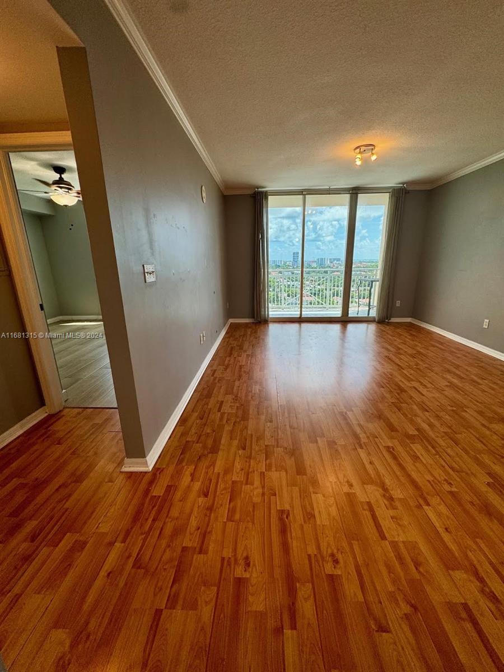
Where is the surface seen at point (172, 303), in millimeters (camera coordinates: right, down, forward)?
(-643, -259, 1976)

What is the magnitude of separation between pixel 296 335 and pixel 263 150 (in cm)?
273

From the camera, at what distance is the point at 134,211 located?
1400 millimetres

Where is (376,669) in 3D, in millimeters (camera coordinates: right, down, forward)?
(383, 1025, 754)

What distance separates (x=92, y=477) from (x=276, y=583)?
3.91 ft

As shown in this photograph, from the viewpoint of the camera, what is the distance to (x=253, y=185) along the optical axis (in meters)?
4.50

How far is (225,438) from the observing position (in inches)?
71.5

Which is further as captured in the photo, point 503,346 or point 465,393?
point 503,346

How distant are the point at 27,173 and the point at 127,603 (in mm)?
5042

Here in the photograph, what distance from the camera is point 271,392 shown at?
2.45 meters

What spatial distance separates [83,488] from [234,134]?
3319 millimetres

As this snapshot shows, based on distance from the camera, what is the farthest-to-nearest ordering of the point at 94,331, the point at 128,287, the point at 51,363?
the point at 94,331
the point at 51,363
the point at 128,287

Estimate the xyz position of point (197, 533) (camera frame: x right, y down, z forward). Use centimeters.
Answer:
(-26, 94, 116)

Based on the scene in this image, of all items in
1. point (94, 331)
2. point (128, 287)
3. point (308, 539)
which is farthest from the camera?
point (94, 331)

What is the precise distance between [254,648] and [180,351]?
1.74 metres

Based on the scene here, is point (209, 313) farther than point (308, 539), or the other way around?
point (209, 313)

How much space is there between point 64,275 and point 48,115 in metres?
5.18

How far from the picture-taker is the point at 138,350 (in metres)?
1.43

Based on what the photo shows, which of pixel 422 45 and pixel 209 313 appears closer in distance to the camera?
pixel 422 45

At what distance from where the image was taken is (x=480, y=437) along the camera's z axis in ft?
5.82

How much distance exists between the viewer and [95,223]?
1170 mm

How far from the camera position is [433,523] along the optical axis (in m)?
1.20

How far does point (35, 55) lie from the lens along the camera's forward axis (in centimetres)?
112
